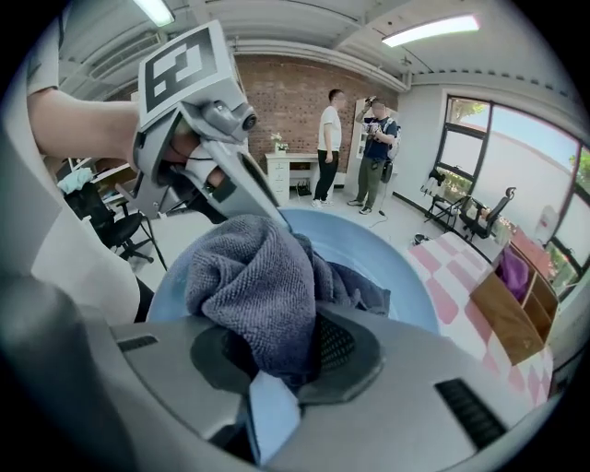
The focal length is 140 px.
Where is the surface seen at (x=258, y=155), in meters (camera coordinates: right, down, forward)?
(-0.606, -1.366, 2.274)

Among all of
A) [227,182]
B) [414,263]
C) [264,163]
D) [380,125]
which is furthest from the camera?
[264,163]

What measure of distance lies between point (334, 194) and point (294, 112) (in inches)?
66.42

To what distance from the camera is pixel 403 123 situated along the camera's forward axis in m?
2.144

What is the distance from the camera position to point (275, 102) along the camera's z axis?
1.805 meters

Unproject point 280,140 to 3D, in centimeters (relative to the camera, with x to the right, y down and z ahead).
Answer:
(-20.4, -157.8, 215.7)

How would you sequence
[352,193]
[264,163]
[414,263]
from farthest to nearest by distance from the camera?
[352,193] > [264,163] > [414,263]

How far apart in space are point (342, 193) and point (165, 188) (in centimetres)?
301.1

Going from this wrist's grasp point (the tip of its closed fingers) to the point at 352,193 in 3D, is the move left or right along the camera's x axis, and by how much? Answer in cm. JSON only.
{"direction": "right", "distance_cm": 126.4}

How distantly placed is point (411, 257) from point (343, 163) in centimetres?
296.0

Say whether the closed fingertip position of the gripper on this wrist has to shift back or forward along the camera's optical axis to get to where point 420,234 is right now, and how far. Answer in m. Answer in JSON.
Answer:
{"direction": "forward", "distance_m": 1.373}

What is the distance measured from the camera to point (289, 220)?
131 mm

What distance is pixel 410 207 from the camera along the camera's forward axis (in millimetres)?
2433

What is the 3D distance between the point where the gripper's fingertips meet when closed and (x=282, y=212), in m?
0.074

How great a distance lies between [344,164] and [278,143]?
1.453 m

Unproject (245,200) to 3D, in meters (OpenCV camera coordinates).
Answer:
(-0.033, -0.022, 0.095)

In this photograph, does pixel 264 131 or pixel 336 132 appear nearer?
pixel 336 132

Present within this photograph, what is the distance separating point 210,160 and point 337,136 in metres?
1.904

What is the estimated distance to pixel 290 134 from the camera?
2.183 metres

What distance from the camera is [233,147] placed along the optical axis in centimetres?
9.8

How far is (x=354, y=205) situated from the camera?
226.8 cm

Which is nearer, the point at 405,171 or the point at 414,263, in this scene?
the point at 414,263

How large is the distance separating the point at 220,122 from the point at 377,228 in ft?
6.819

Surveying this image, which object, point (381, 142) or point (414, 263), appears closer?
point (414, 263)

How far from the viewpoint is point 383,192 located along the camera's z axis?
224.4 cm

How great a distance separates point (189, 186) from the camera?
0.362ft

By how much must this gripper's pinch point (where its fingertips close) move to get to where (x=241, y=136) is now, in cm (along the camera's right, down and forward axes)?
(-4.1, -14.4, 0.7)
